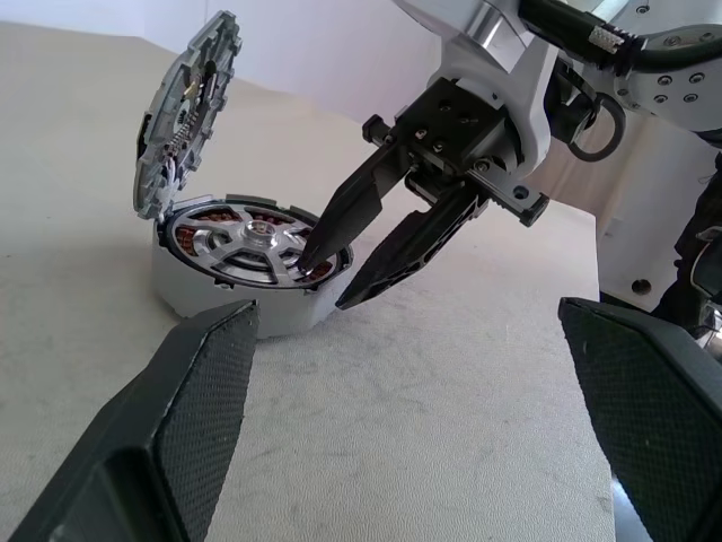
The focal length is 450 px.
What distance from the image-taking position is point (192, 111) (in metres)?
0.193

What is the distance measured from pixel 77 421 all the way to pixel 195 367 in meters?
0.109

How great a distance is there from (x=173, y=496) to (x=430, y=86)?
0.183m

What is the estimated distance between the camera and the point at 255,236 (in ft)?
0.716

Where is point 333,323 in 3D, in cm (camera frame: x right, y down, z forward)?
(-1.7, 2.4, 23.3)

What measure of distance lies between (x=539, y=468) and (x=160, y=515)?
16.9 centimetres

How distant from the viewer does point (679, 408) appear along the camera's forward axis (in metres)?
0.063

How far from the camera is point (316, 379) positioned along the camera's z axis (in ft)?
0.640

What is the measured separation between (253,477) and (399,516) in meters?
0.052

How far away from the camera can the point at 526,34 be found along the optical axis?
0.513 ft

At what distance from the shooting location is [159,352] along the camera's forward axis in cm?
7.2

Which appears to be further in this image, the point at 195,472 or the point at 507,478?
the point at 507,478

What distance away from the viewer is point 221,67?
0.200 m

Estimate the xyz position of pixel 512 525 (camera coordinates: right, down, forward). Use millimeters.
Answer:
(53, 90, 159)

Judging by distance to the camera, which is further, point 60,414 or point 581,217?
point 581,217

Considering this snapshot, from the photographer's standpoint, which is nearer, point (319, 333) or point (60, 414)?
point (60, 414)

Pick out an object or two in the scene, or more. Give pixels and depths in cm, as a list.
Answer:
- motor housing (197,296): 18.7 cm
- lid (186,107): 18.3 cm

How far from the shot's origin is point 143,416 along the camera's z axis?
0.197 ft
